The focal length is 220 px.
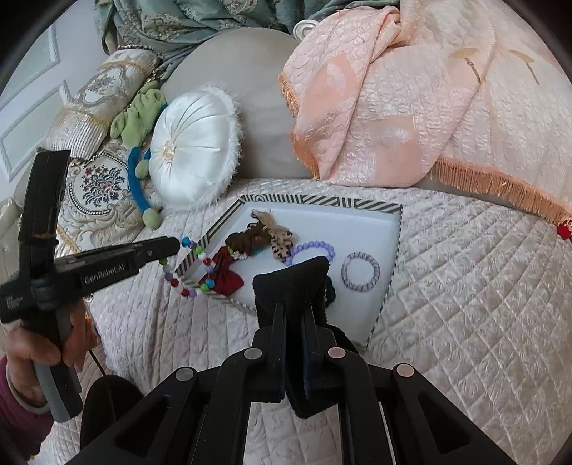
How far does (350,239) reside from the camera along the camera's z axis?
33.4 centimetres

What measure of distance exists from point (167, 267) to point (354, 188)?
0.391 meters

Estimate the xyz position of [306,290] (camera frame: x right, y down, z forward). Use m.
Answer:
(0.011, 0.022, 0.129)

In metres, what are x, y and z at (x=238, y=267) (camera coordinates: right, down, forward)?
(-0.083, 0.022, 0.364)

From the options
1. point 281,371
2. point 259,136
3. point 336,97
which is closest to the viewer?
point 281,371

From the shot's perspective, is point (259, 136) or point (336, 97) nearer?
point (336, 97)

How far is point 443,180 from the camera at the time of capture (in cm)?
32.8

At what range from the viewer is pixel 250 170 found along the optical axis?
63.6 cm

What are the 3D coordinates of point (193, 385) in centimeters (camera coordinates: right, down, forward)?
(-3.2, 4.4, 6.0)

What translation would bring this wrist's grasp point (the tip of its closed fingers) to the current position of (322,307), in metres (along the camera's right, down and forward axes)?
(0.020, -0.004, 0.000)

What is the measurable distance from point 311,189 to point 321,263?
366 mm

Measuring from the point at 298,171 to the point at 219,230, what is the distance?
10.78 inches

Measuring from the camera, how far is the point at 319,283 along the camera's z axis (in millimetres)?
136

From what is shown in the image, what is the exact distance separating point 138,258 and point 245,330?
185 millimetres

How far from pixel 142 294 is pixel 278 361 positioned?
0.443 meters

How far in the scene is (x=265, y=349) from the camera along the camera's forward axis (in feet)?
0.275

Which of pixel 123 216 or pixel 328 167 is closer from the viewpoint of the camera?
pixel 328 167

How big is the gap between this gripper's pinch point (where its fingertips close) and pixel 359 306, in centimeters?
15.3

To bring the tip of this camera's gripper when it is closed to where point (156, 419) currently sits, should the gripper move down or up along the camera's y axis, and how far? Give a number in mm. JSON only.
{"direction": "down", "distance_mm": 18}

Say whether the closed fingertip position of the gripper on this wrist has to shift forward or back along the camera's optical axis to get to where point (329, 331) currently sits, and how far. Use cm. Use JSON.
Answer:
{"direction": "back", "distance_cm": 3.4}

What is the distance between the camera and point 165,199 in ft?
1.939

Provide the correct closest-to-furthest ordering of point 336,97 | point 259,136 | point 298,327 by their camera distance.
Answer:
point 298,327
point 336,97
point 259,136

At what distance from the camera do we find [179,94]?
578mm

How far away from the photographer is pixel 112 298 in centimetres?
43.2

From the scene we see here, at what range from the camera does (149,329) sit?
1.040 ft

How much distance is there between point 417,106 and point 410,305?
33.2 centimetres

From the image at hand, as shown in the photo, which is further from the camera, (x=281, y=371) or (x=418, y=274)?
(x=418, y=274)
